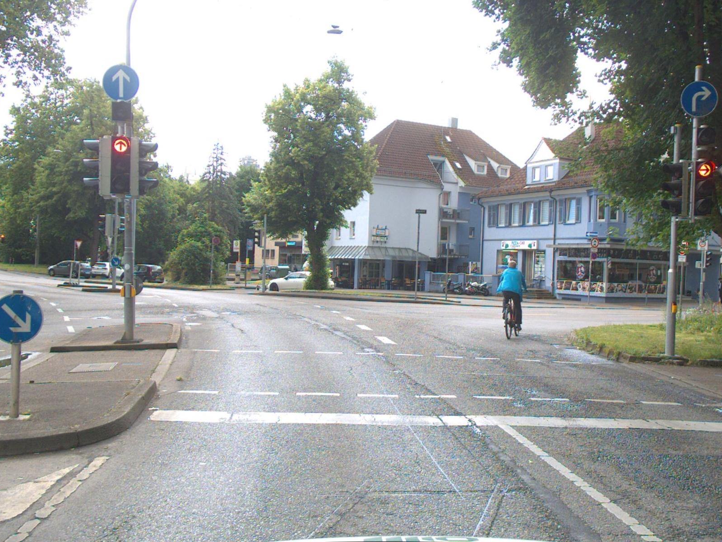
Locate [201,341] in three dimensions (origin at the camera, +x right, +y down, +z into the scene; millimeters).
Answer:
(-3059, 1286, 14097)

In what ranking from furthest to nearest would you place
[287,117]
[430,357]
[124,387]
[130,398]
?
[287,117] → [430,357] → [124,387] → [130,398]

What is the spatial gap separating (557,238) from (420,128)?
21474mm

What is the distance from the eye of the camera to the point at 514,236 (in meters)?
53.9

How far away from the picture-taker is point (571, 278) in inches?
2005

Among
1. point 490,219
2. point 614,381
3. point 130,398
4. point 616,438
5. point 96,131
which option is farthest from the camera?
point 96,131

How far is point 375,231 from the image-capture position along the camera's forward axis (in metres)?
58.8

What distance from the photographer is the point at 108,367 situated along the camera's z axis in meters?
10.3

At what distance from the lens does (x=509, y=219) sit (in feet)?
178

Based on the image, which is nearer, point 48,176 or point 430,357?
point 430,357

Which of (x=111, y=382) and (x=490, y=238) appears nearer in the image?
(x=111, y=382)

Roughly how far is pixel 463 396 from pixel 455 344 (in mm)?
6228

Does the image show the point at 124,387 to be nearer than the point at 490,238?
Yes

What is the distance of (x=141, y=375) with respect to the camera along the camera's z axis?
380 inches

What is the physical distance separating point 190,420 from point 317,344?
22.8 feet

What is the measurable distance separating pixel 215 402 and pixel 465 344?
8086 millimetres

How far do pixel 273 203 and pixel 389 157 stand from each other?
22.8 metres

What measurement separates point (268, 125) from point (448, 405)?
102 feet

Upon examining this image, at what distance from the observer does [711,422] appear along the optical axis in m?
7.61

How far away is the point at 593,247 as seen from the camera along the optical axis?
143ft

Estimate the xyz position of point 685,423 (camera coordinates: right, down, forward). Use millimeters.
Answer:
(3374, 1513, 7495)

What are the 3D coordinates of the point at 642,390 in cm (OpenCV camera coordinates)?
(378, 153, 969)

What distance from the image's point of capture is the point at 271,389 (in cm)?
886
